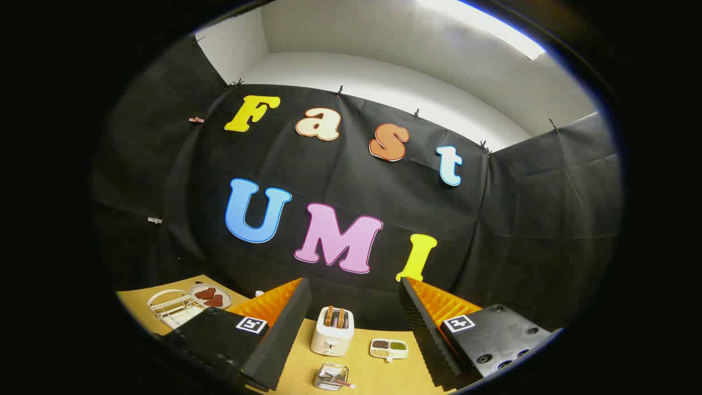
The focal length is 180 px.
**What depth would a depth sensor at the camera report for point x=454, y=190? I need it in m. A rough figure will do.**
0.97 metres.

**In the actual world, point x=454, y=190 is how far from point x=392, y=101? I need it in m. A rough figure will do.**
0.81 metres.

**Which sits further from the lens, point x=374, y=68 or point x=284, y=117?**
Point x=374, y=68.

